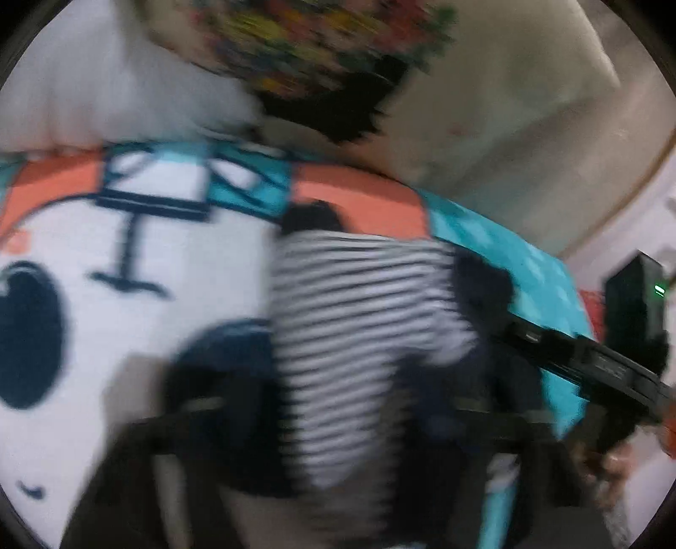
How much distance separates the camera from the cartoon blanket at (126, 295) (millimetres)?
about 105 millimetres
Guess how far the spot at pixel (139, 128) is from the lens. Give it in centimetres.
about 12.8 centimetres
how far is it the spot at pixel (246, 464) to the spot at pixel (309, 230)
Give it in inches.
about 4.5 inches
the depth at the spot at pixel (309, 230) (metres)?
about 0.135 metres
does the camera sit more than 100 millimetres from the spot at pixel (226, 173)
yes
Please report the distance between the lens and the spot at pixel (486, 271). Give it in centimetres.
about 14.4 centimetres
